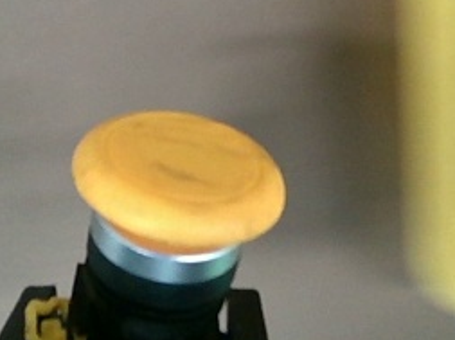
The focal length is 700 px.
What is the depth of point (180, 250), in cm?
12.3
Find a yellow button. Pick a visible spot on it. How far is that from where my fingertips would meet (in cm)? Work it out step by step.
Where the fingertips would meet: pixel (145, 330), depth ≈ 16.4 cm
Yellow button: pixel (177, 180), depth ≈ 12.6 cm
Ahead = object depth - fingertip depth = 12.6 - 16.4 = -3.8 cm
Right of the fingertips ≈ 0.8 cm
Down from the fingertips ≈ -4.1 cm
Distance = √(ahead² + right² + down²) = √((-3.8)² + 0.8² + (-4.1)²) = 5.6 cm
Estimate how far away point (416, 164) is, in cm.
24.3
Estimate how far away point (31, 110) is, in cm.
23.0
